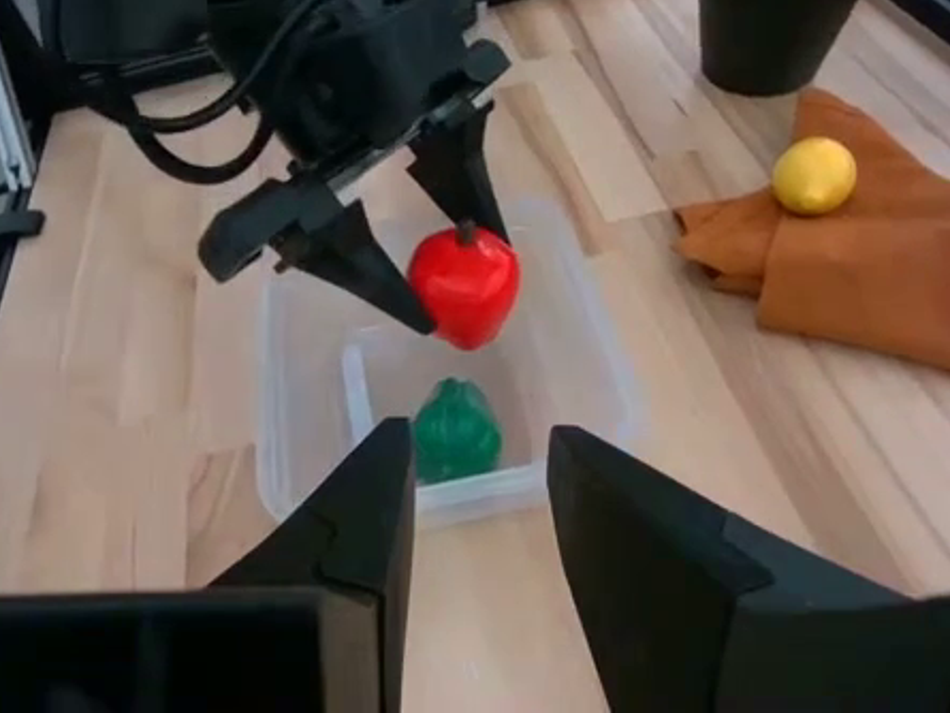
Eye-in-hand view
The approach-axis offset between the TCP and the lemon at [818, 169] is 0.314 m.
The approach-axis offset between the TCP and the red fruit at [466, 267] is 0.219 m.
The alignment correction needed for the lemon at [818, 169] in the tool frame is 0.227 m right and 0.006 m up.
